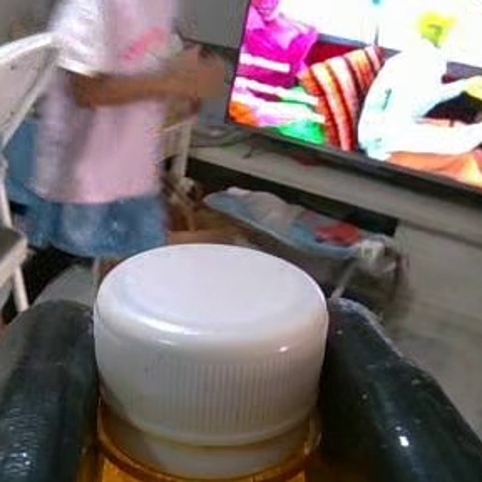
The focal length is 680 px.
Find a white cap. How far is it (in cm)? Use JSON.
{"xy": [208, 328], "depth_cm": 7.3}
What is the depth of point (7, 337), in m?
0.09
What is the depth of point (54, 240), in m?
1.34
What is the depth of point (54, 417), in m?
0.07
